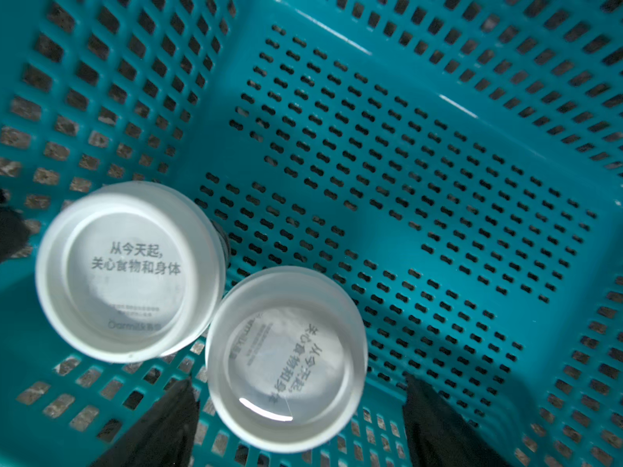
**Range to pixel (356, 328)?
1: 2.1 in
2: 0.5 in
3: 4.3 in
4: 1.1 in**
3: 4.3 in

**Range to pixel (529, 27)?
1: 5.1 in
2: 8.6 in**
1: 5.1 in

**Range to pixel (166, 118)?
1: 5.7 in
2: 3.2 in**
1: 5.7 in

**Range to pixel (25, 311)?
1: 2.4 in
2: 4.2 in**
2: 4.2 in

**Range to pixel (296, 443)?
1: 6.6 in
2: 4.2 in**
2: 4.2 in

